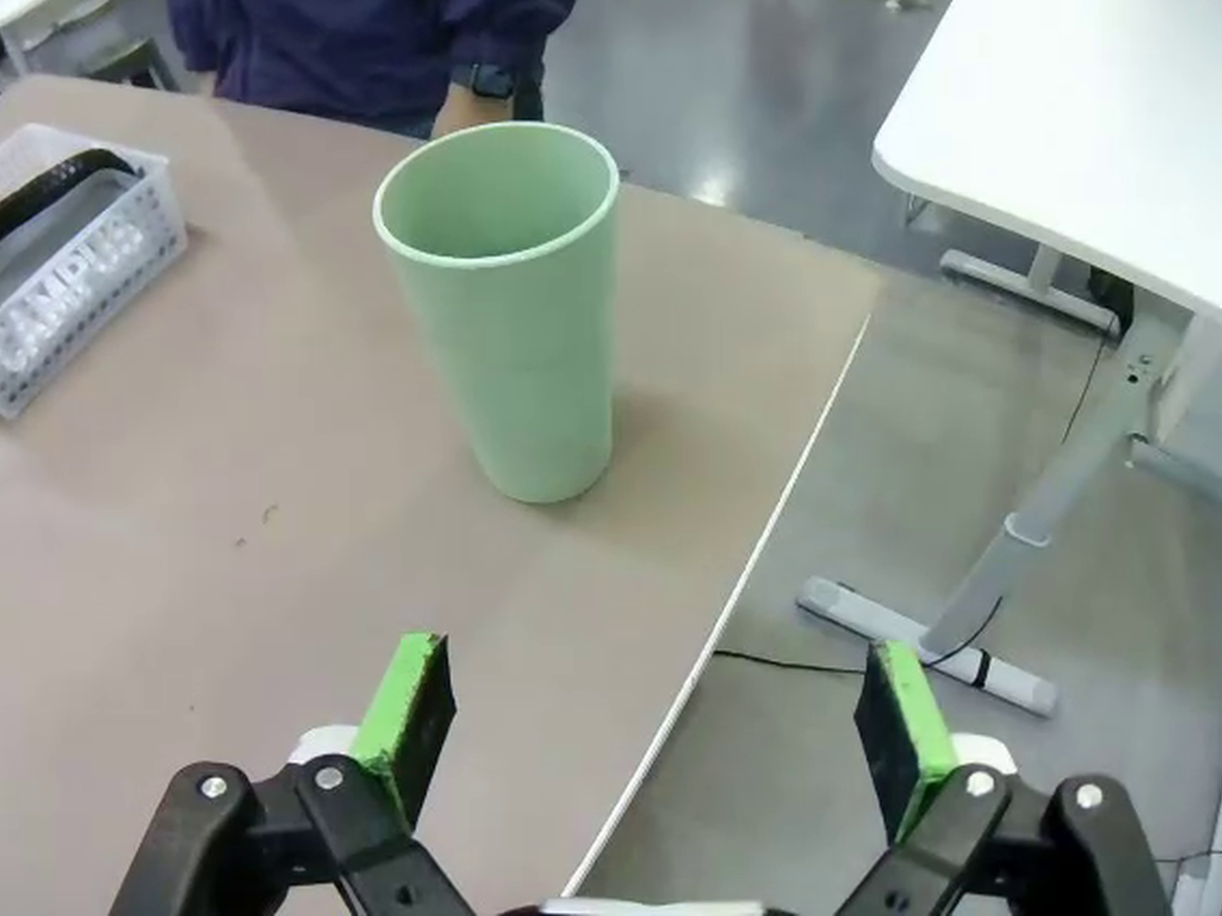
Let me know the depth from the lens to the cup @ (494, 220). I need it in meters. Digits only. 0.316
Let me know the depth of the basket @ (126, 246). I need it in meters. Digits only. 0.461
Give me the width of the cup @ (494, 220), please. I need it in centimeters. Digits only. 7.4
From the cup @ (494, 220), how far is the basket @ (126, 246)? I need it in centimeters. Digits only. 32.4
